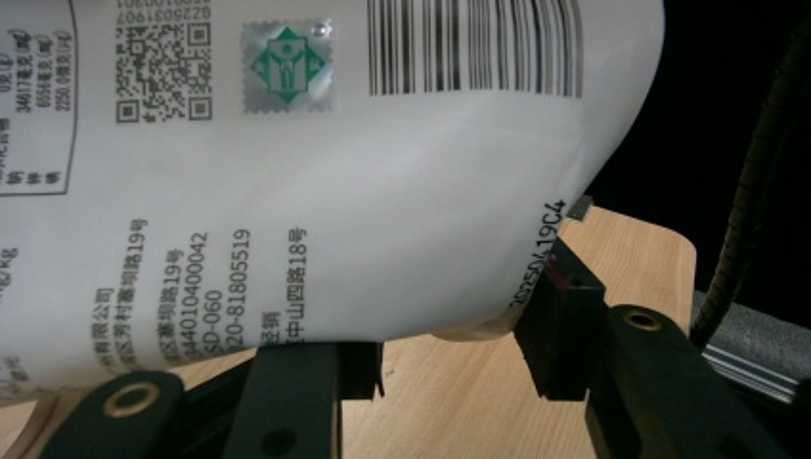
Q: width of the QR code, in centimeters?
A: Something like 1.4 centimeters.
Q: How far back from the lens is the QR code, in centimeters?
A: Maybe 6.2 centimeters.
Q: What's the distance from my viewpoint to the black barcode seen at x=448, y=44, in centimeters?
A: I'd say 6.2 centimeters.
